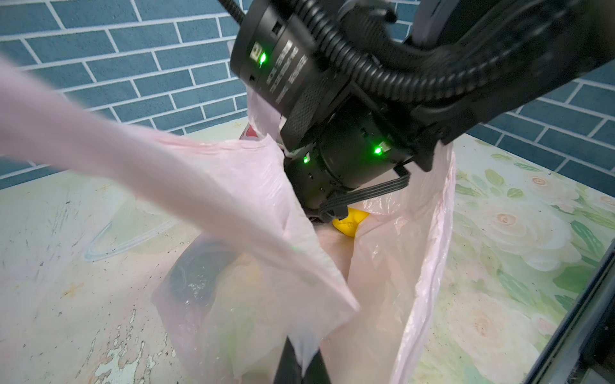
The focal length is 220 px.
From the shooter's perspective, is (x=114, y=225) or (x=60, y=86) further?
(x=60, y=86)

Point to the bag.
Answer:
[252, 186]

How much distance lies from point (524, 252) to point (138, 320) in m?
0.544

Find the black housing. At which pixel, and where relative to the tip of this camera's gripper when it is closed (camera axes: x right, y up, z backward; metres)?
(266, 39), offset (-0.017, 0.125, -0.008)

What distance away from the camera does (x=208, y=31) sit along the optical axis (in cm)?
50.7

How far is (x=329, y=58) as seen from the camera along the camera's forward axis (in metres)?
0.098

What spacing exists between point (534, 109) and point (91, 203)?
950 mm

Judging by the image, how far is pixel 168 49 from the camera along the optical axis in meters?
0.489

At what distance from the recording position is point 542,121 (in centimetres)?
48.2

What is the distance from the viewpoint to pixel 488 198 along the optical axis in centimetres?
39.6

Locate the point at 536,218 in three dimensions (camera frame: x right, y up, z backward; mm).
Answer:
(401, -19, -365)

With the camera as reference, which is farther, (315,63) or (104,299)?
(104,299)

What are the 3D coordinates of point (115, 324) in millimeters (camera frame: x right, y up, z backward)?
(-228, -137, -264)

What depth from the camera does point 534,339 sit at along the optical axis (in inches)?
9.71

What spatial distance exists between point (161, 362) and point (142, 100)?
0.534 m

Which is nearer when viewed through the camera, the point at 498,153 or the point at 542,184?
the point at 542,184

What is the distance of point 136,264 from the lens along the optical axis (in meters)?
0.320

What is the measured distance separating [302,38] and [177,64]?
559mm

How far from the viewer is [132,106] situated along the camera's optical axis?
1.674 ft
